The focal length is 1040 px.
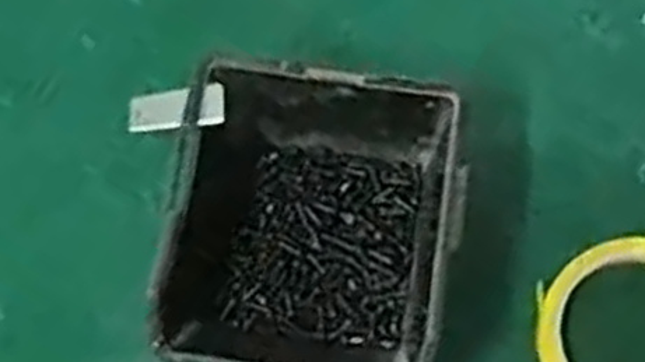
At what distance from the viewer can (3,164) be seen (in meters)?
0.51

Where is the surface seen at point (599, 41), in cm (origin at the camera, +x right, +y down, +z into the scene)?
(13.8, -7.0, 52.2)

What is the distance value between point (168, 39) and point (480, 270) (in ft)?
0.63

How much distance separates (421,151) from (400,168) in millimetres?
13

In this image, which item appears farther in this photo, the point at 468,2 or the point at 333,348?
the point at 468,2

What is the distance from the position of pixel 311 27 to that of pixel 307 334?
154mm

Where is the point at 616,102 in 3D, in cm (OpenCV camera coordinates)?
(14.4, -3.8, 51.1)

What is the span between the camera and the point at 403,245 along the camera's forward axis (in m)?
0.48

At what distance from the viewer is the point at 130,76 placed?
0.52 meters

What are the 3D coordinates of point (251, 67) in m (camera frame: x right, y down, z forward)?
(-0.031, -0.049, 0.448)

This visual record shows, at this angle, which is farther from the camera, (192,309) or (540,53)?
(540,53)

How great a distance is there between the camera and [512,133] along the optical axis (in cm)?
50.4

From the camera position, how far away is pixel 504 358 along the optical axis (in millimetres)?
473

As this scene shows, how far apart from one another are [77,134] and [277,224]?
114mm

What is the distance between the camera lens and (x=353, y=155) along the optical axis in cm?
48.7

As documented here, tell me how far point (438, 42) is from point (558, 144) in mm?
77

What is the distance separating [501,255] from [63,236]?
0.21 m

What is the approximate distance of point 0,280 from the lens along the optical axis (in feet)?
1.60

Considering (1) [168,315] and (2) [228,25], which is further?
(2) [228,25]

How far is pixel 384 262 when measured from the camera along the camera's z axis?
47.4cm

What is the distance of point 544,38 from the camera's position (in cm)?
52.0
